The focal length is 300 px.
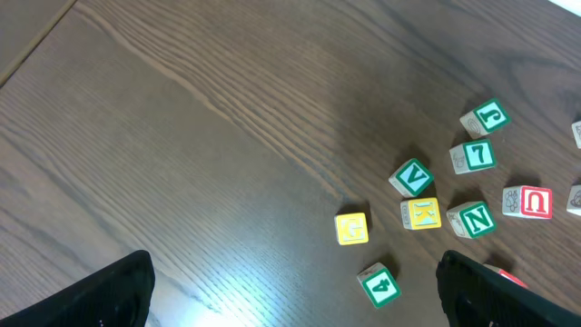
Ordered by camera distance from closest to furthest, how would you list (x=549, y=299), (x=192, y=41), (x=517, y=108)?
(x=549, y=299) → (x=517, y=108) → (x=192, y=41)

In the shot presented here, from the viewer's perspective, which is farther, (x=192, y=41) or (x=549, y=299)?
(x=192, y=41)

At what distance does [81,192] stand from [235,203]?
19.8 cm

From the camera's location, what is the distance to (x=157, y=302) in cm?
33.6

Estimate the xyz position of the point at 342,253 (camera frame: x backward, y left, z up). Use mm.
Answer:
(-330, -56, -101)

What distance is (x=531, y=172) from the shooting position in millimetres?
330

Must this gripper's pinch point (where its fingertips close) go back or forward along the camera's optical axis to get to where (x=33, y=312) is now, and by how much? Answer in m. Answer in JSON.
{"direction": "back", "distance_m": 0.037}

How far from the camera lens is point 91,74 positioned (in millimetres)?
390

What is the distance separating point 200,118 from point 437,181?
0.962ft

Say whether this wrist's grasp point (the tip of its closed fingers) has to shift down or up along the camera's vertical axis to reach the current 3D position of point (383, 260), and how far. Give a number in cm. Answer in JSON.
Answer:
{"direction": "down", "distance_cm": 7.3}

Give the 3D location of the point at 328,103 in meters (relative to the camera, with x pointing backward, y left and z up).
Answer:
(-0.360, -0.043, 0.074)

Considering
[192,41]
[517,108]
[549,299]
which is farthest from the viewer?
[192,41]

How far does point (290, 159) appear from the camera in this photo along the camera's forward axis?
1.155 ft

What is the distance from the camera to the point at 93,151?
37.2cm

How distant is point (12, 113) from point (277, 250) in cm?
39.7

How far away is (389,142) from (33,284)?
18.08 inches

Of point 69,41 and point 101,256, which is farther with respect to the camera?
point 69,41

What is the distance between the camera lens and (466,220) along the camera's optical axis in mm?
299

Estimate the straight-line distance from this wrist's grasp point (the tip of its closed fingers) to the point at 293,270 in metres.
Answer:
0.251

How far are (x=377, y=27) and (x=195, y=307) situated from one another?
40.2 cm

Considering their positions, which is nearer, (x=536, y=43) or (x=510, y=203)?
(x=510, y=203)

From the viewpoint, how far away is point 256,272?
33.4 centimetres

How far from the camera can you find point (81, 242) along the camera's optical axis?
0.354 m

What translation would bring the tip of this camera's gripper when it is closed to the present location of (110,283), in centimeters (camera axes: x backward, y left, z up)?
(2.1, 4.5, 0.3)

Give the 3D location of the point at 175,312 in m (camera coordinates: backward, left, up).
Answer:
(-0.333, 0.133, -0.168)

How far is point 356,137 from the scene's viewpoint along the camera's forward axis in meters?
0.351

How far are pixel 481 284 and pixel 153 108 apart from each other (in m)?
0.390
